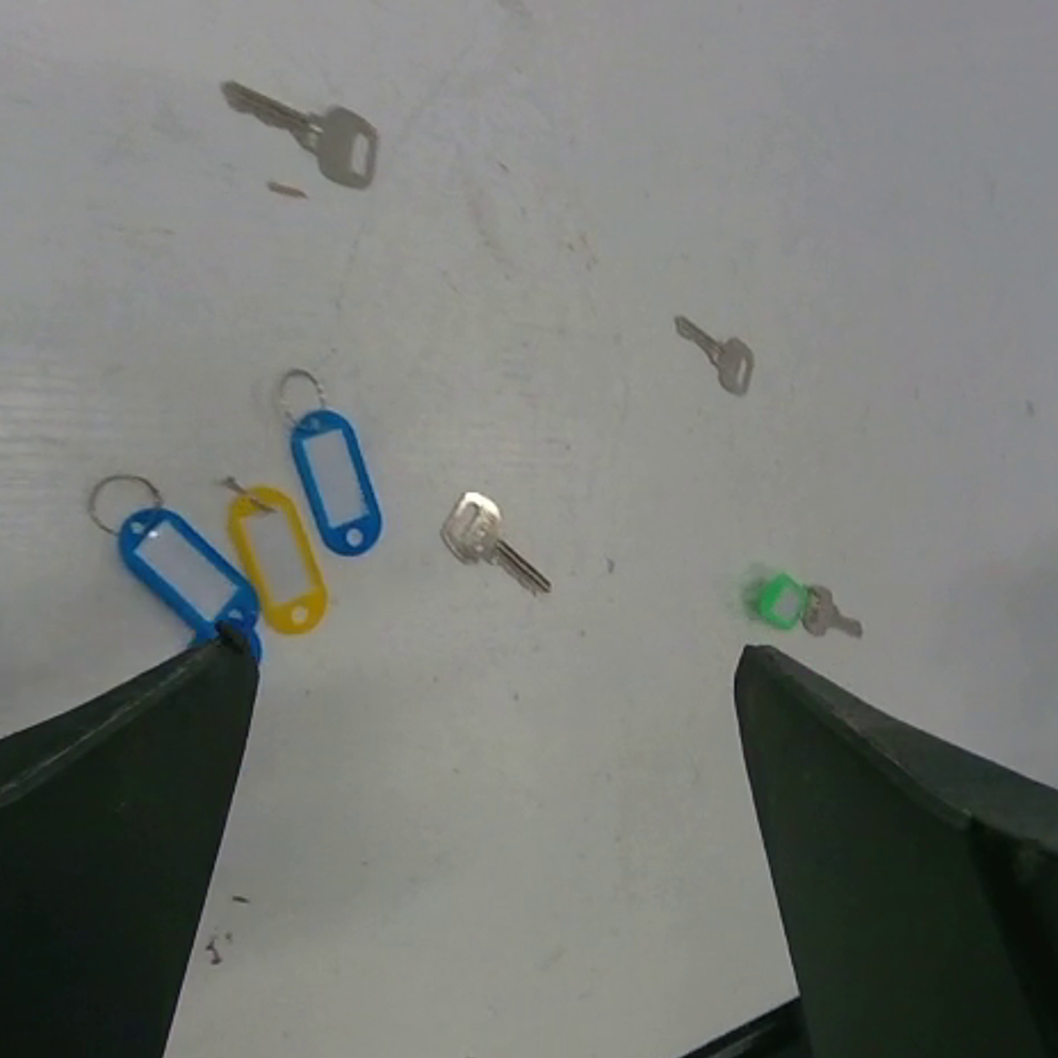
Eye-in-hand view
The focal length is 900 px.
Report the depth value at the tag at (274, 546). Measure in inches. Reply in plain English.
11.1 inches or so.
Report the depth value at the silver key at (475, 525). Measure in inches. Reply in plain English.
13.0 inches or so.
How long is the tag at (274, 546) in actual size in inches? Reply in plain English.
I make the tag at (274, 546) about 1.9 inches.
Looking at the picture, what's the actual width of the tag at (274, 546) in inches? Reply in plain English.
0.8 inches or so.
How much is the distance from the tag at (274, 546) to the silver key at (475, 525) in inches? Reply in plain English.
About 3.0 inches.
